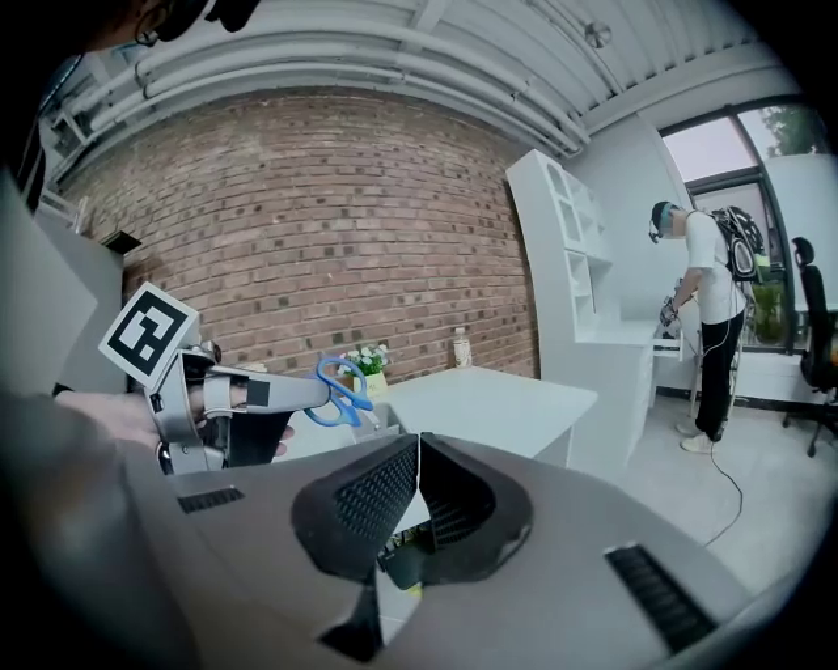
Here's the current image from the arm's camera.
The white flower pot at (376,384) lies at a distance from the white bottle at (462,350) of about 0.397 meters.
